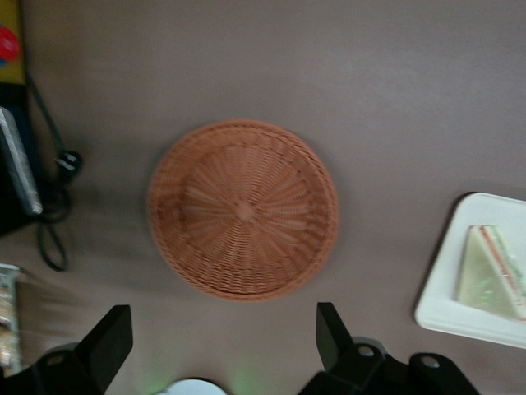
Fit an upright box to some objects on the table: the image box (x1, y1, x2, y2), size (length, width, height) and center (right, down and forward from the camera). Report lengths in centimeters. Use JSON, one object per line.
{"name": "brown wicker basket", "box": [149, 120, 339, 301], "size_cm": [28.6, 28.3, 5.4], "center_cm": [-3.0, 2.4, 51.7]}

